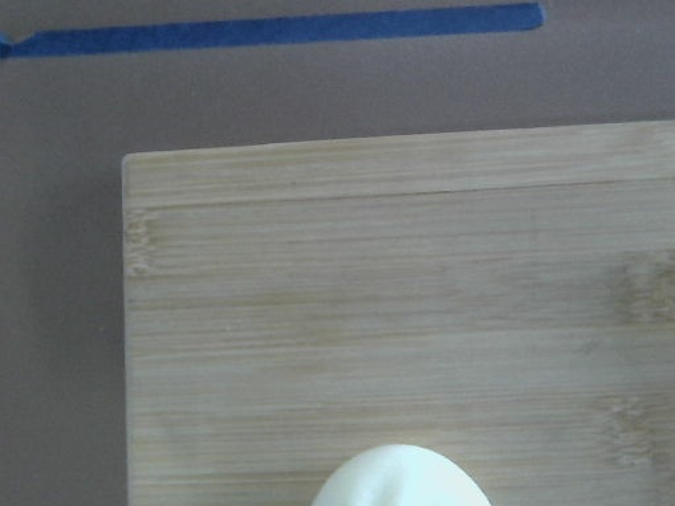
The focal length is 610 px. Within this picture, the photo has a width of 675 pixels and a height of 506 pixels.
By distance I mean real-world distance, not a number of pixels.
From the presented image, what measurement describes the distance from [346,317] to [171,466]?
0.244 ft

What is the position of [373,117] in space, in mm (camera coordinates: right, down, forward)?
(13, -49, 218)

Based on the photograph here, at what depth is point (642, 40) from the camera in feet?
0.705

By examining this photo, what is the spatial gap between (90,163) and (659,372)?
206mm

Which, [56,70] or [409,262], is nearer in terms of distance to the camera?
[409,262]

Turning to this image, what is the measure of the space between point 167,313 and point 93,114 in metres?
0.080

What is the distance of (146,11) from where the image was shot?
0.733 ft

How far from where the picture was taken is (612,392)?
19.6cm

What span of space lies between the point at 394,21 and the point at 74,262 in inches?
5.69

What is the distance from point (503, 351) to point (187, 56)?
5.97 inches

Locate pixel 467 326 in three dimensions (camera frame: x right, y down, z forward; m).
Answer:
(0.042, 0.024, 0.198)

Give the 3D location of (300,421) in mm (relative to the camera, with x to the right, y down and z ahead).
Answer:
(-12, 54, 200)

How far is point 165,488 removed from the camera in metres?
0.201

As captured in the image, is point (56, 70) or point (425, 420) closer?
point (425, 420)

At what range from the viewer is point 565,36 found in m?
0.216

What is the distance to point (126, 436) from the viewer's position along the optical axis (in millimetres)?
204

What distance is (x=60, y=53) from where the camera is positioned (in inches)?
8.83

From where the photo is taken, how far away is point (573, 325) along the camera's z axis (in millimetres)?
197

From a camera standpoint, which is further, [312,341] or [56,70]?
[56,70]

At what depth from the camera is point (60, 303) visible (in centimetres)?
22.1

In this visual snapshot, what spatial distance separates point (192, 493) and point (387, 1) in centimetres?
18.2
